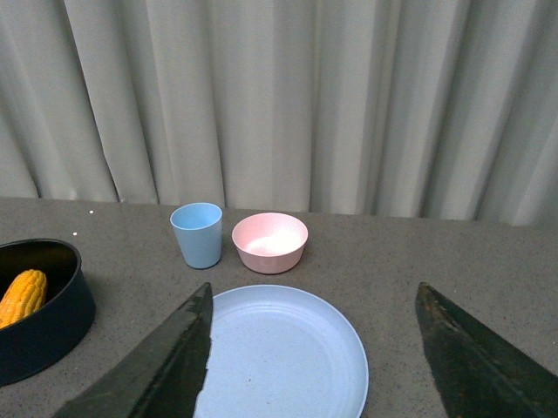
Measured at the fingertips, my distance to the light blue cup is 421mm.
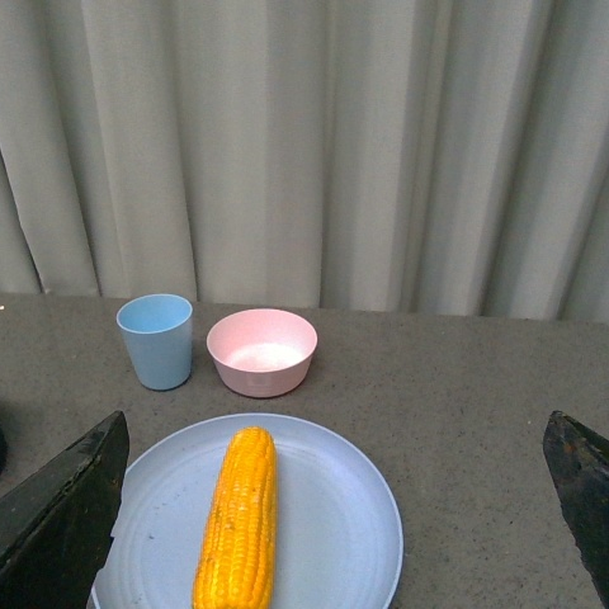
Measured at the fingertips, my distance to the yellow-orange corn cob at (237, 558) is 264mm.
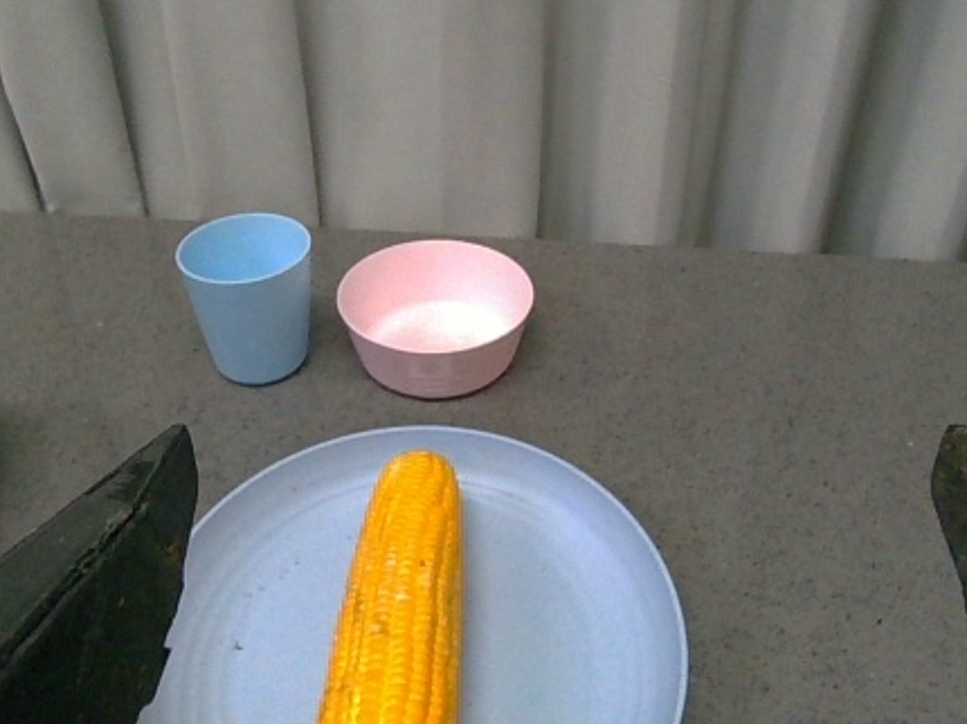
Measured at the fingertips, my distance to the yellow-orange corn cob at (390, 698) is 259mm.
